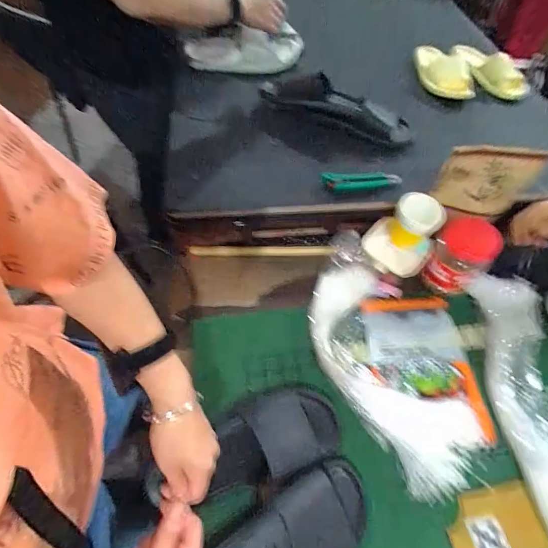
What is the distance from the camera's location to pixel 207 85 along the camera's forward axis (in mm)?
895

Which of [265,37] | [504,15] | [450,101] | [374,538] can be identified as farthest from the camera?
[504,15]

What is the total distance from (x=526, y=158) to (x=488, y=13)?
1.522 meters

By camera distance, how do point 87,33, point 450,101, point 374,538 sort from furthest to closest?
1. point 450,101
2. point 87,33
3. point 374,538

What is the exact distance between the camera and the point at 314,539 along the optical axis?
0.412m

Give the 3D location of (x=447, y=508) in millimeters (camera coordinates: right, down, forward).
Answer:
(240, 322, 453)

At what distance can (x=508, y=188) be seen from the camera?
1.865ft

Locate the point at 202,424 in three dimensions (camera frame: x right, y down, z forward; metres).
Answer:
(-0.076, 0.161, 0.363)

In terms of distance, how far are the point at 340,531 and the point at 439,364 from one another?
29.8 cm

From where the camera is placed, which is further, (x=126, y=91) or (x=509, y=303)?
(x=126, y=91)

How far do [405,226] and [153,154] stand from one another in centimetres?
71.4

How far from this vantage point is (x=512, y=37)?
1782mm

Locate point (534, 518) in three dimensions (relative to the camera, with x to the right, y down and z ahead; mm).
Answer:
(355, 332, 443)

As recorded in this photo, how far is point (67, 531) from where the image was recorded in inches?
12.73

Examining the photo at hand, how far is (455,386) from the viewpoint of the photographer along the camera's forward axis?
0.539m

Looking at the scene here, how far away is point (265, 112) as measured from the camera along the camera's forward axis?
75.5 centimetres

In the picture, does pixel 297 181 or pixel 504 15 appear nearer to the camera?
pixel 297 181

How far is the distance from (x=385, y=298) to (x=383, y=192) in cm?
21.6

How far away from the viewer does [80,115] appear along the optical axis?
3.005 ft

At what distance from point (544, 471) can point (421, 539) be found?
19.6 cm

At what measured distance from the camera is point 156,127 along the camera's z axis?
0.837 metres

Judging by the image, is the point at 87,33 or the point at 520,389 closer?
the point at 520,389

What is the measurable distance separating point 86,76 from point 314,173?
1.925 ft
